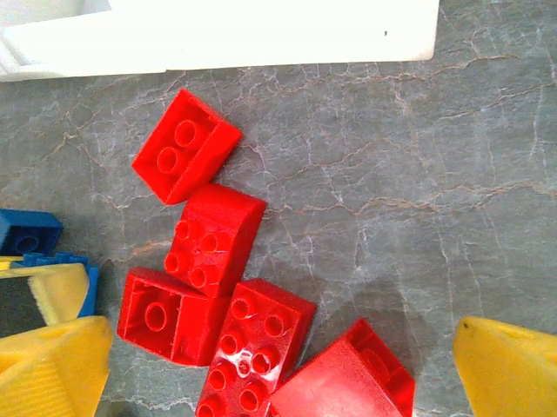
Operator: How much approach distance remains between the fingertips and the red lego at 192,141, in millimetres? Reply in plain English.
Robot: Moving straight along its axis, the tool tip reaches the level of the red lego at 192,141 after 87 mm.
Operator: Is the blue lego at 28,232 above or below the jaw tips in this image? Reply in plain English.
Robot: The blue lego at 28,232 appears above the jaw tips in the image.
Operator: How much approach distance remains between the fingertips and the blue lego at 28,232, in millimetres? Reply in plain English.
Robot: Moving straight along its axis, the tool tip reaches the level of the blue lego at 28,232 after 113 mm.
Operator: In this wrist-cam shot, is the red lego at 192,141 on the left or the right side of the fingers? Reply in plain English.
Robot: Relative to the gripper, the red lego at 192,141 is on the left.
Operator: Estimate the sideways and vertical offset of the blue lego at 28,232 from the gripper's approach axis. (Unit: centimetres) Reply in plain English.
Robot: In the gripper's own frame, pointing the fingers straight at the blue lego at 28,232 calls for a shift of 15.9 cm left and 3.5 cm down.
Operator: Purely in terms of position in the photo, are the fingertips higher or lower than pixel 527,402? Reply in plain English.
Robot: In the photo, the fingertips appear higher than pixel 527,402.
